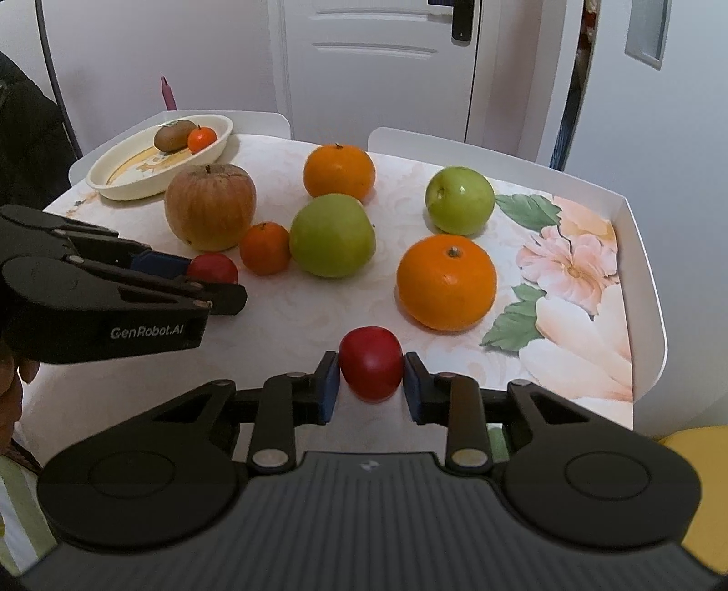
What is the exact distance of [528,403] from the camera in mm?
76

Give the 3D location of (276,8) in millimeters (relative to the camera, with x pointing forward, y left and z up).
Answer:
(937, 357, 1071)

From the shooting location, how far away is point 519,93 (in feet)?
2.87

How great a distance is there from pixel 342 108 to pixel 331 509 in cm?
135.5

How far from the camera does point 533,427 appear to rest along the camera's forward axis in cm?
6.4

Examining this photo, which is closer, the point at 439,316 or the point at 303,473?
the point at 303,473

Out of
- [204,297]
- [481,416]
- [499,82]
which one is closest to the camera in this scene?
[481,416]

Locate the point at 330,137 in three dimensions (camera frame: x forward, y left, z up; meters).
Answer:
(1.305, 0.162, 0.616)

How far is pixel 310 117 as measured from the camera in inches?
49.94

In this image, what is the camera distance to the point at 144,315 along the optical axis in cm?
8.9

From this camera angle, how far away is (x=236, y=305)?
18.1 centimetres

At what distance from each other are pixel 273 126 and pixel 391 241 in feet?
0.78

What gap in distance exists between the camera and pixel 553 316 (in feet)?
0.65

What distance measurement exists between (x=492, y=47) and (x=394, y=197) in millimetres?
912

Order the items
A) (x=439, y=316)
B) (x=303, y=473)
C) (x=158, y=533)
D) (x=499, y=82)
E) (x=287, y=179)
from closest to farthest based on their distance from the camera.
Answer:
(x=158, y=533) → (x=303, y=473) → (x=439, y=316) → (x=287, y=179) → (x=499, y=82)

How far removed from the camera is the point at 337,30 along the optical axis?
3.130 feet

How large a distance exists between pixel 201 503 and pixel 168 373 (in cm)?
15.5

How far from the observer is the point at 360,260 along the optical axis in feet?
0.66

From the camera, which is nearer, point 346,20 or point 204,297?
point 204,297

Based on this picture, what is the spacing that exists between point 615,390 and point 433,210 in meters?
0.18

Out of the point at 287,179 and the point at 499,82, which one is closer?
the point at 287,179

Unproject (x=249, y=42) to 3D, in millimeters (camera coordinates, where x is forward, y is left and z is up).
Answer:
(961, 448, 912)

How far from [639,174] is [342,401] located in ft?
1.26
